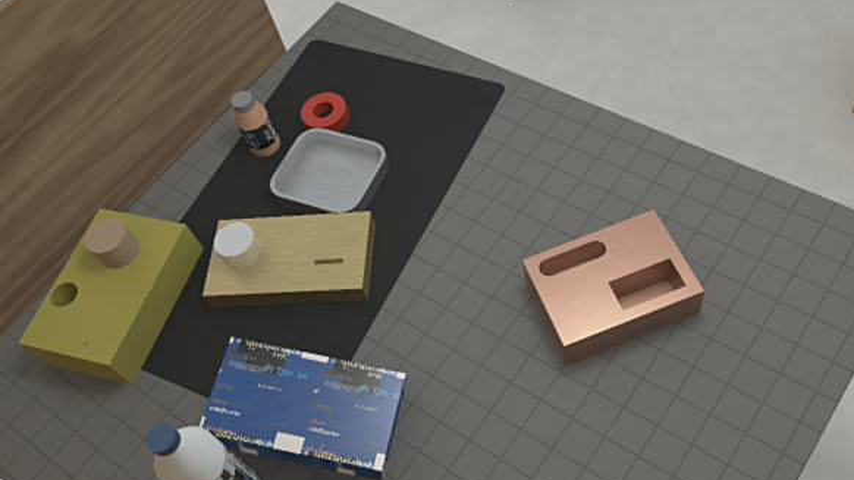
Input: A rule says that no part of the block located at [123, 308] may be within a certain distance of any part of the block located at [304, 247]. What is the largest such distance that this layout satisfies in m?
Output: 0.03 m
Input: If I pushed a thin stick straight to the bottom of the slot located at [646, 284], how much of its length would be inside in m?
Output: 0.05 m
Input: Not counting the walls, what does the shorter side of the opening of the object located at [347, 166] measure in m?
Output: 0.12 m
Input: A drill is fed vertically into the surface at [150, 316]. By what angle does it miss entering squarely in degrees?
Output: 90 degrees
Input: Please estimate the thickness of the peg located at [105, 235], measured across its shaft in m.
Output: 0.05 m
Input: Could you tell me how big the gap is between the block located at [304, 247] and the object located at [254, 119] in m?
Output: 0.13 m
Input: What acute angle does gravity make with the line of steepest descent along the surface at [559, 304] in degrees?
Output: 90 degrees
